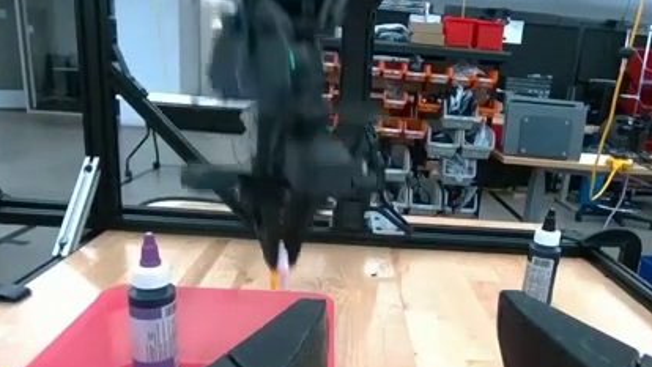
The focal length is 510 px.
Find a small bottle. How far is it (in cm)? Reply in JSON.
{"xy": [151, 292], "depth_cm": 38.1}
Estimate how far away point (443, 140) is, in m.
2.17
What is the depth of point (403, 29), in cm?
227.9
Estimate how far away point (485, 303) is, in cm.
60.7
